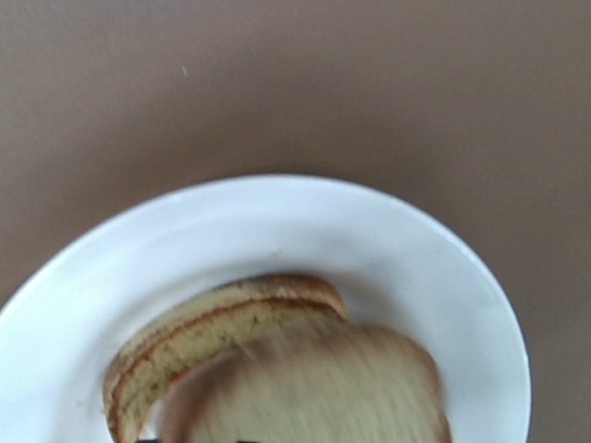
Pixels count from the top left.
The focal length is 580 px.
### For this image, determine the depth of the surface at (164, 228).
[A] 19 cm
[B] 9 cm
A

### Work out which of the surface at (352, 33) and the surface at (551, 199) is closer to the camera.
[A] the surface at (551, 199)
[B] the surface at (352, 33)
B

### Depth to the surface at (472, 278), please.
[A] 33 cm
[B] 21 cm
B

